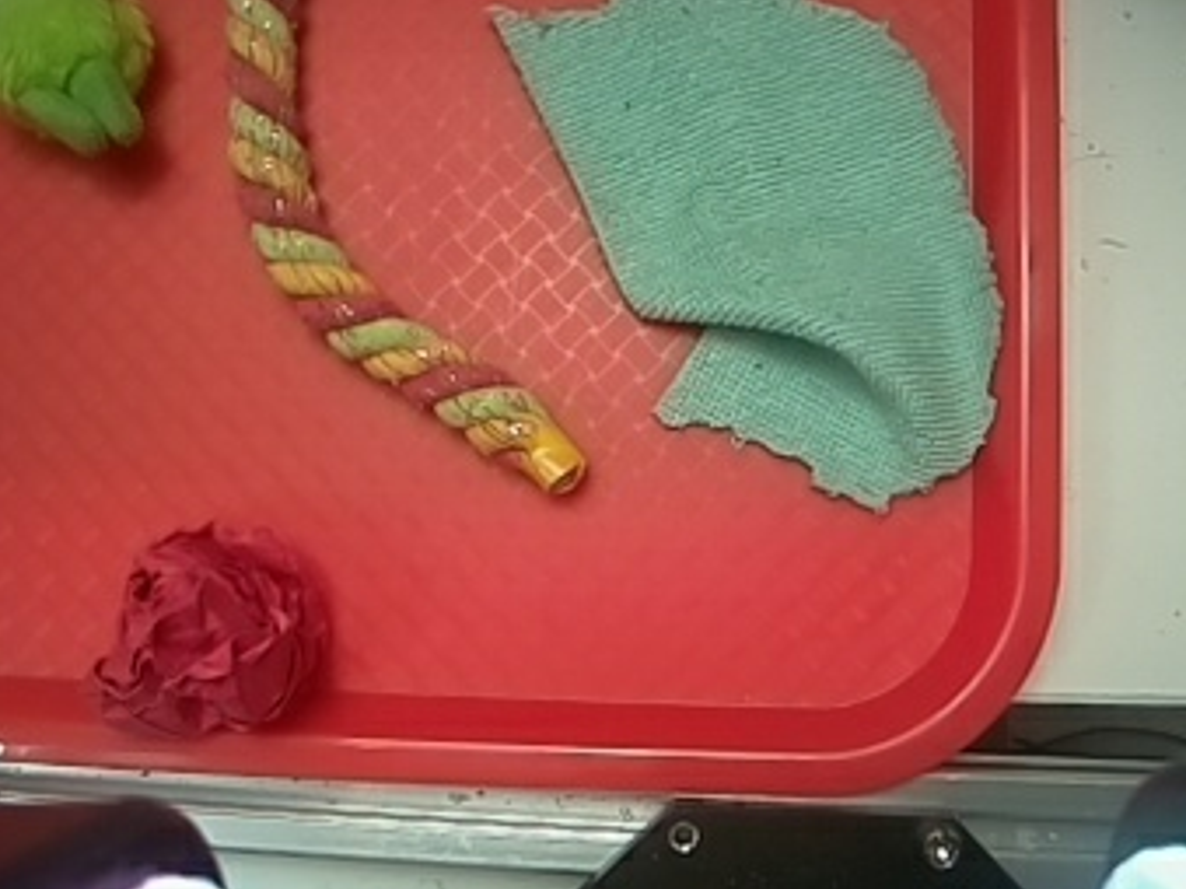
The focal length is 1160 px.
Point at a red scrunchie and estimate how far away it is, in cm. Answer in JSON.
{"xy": [211, 635], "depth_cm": 25.2}
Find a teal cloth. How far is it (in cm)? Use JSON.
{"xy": [795, 218], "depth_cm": 28.6}
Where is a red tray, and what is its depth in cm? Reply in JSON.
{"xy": [729, 621], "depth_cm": 28.3}
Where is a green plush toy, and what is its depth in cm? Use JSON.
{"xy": [40, 29], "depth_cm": 26.7}
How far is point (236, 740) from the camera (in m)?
0.273
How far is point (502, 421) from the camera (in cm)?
27.7
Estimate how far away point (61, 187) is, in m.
0.294
